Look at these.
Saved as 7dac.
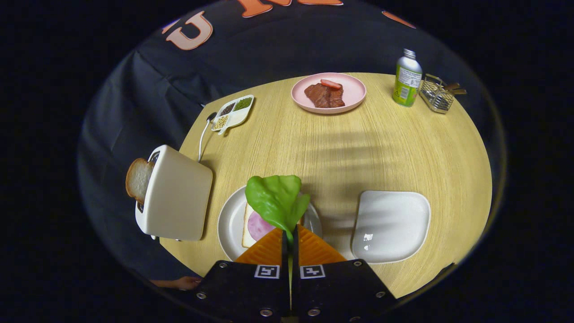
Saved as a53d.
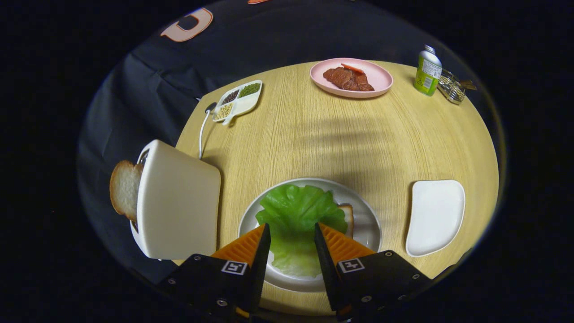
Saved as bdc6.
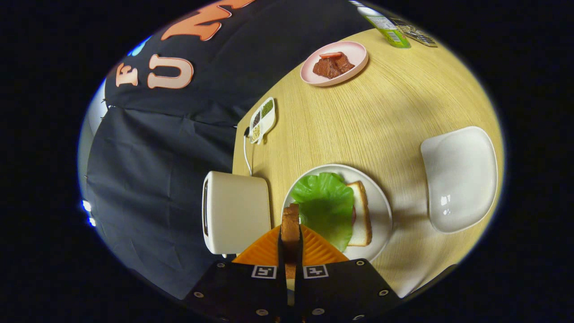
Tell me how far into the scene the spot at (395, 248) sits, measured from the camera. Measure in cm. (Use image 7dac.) I'd say 15.6 cm.
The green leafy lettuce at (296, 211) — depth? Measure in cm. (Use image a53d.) Roughly 18.9 cm from the viewpoint.
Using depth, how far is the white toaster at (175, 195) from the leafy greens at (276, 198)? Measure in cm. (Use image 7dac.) That's roughly 24.2 cm.
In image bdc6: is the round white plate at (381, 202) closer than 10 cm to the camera no
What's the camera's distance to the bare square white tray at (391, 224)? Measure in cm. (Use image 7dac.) Looks like 18.0 cm.
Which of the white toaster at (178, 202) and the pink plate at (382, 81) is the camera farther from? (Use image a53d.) The pink plate is further.
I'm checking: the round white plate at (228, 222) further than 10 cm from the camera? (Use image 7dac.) yes
